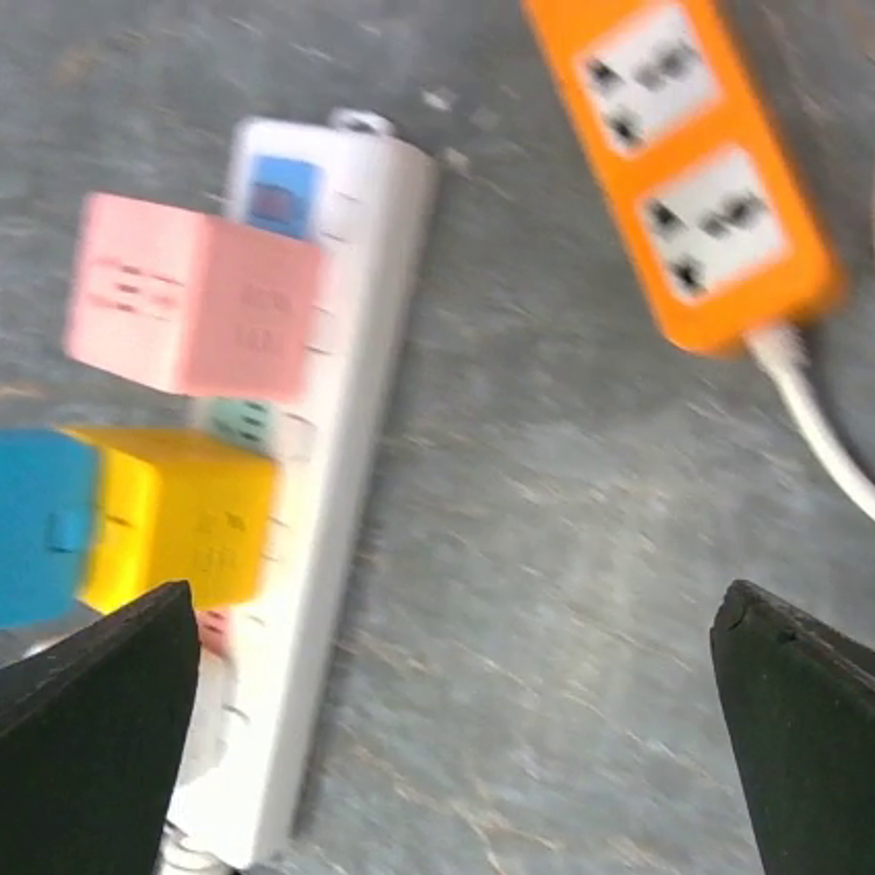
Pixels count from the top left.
> After the gripper moves 270mm in its pointing direction, are the fingertips beyond the point level with the orange power strip at (690, 164)? (yes/no)
yes
> Hey, the gripper's getting a bit close to the orange power strip at (690, 164) — which way should it scoot sideways to line up?
right
> State whether the white power strip at (331, 184) lies to the right or left of the pink charger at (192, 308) as seen in the image.
right
